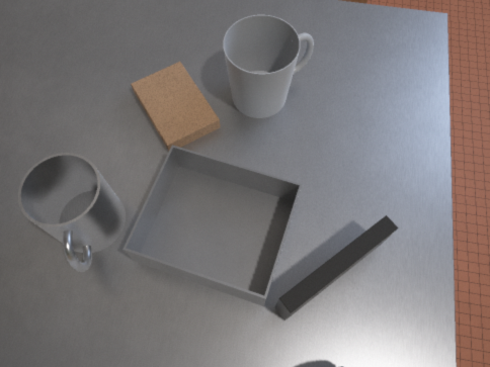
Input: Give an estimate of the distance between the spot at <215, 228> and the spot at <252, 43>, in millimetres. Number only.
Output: 264
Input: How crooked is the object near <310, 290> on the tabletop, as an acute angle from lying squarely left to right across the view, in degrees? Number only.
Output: 37
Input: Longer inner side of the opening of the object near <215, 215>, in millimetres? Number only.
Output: 164
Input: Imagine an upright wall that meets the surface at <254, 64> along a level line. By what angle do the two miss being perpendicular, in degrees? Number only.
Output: 85
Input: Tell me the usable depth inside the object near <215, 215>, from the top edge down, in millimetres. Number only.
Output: 53
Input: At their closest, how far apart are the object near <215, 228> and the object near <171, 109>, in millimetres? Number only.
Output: 23
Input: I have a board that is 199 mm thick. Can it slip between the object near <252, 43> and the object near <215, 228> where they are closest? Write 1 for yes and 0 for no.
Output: 0
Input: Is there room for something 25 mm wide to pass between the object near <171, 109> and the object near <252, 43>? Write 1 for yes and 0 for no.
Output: 1
